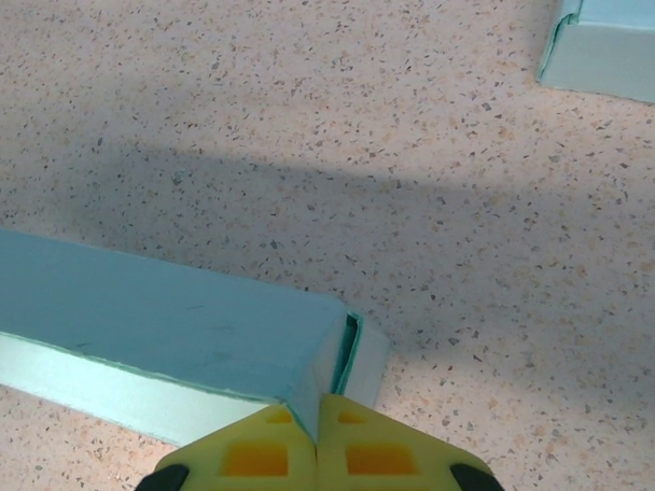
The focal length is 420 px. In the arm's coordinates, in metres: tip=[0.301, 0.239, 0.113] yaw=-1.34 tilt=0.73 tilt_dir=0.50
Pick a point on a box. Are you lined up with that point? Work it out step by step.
Box: pixel (601, 42)
Spot straight below the gripper: (369, 393)
Offset right in the image ≈ 0.100 m
Offset up in the image ≈ 0.133 m
Image right, in the arm's axes = (cos(yaw), sin(yaw)) = (cos(-1.34), sin(-1.34)) = (0.229, -0.973)
Image up, in the arm's axes = (-sin(yaw), cos(yaw)) = (0.973, 0.229)
Move = offset right × image right + offset up × image up = 0.100 × (0.229, -0.973) + 0.133 × (0.973, 0.229) = (0.152, -0.067) m
Goal = tip + move = (0.301, 0.239) + (0.152, -0.067) = (0.453, 0.172) m
Length of the move = √(0.152² + (-0.067)²) = 0.166 m
Lined up (within 0.02 m)? 0.166 ≥ 0.02, so no
